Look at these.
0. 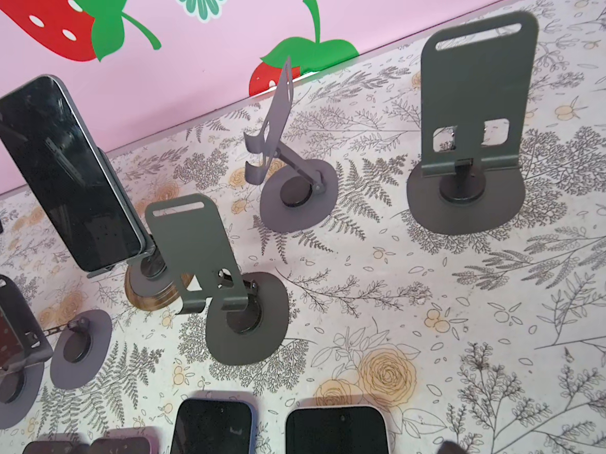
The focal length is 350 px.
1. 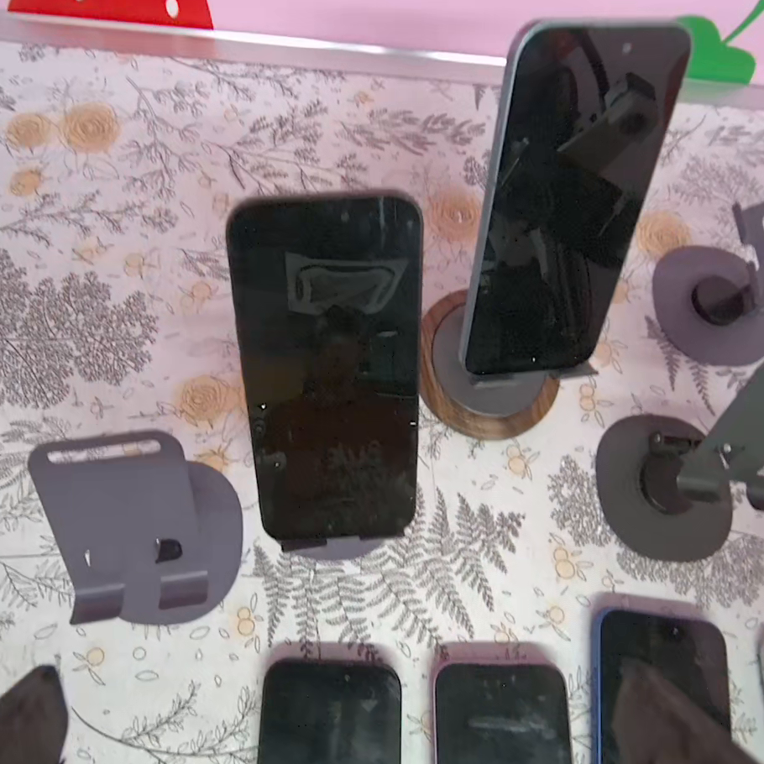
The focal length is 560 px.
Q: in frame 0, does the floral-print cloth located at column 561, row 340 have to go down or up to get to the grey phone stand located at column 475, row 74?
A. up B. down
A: A.
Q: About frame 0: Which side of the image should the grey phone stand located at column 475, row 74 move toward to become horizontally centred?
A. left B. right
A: A.
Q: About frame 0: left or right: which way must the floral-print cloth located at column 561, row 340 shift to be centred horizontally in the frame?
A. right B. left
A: B.
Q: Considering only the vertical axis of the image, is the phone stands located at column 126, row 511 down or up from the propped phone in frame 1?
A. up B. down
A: B.
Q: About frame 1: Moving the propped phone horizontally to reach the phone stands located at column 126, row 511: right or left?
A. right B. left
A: B.
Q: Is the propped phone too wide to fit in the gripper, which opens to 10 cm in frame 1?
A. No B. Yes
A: A.
